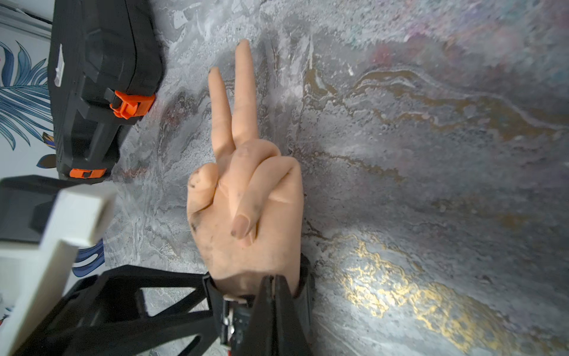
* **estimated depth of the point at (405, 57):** 11.3 centimeters.
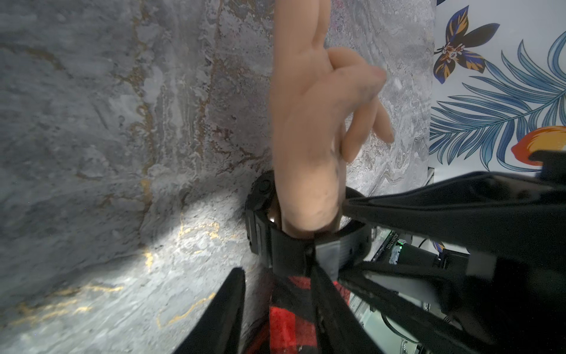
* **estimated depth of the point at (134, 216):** 10.1 centimeters.
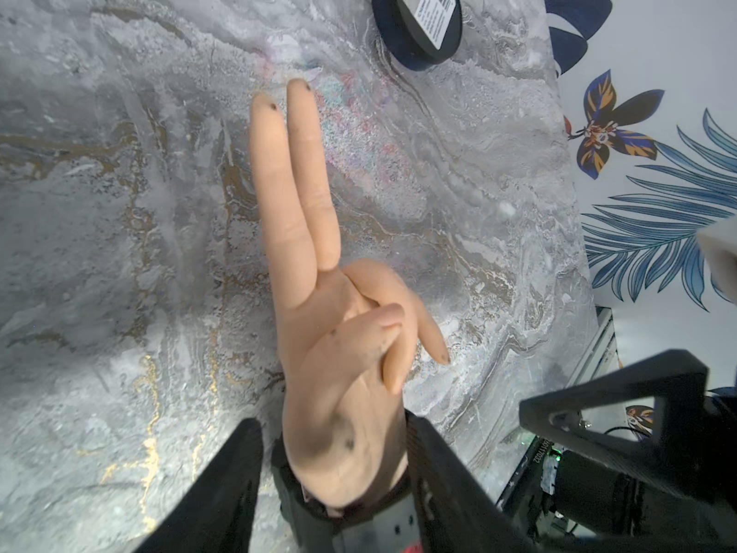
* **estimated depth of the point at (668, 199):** 46.7 centimeters.
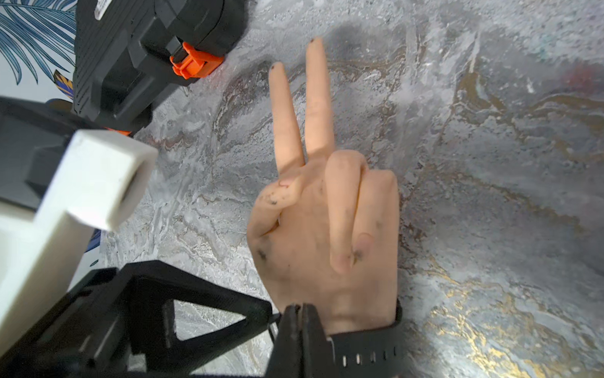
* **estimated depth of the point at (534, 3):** 13.5 centimeters.
